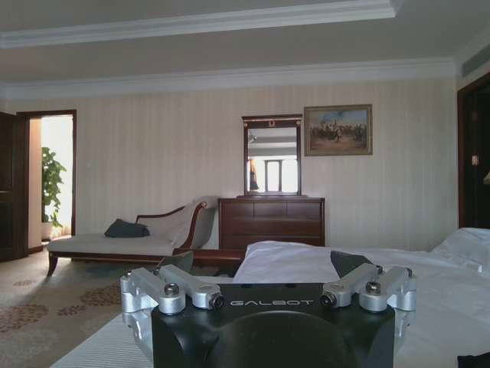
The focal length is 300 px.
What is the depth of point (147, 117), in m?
3.802
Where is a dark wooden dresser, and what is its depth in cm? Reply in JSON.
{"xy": [250, 220], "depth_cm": 316.9}
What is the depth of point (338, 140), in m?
3.476
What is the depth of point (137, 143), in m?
3.813
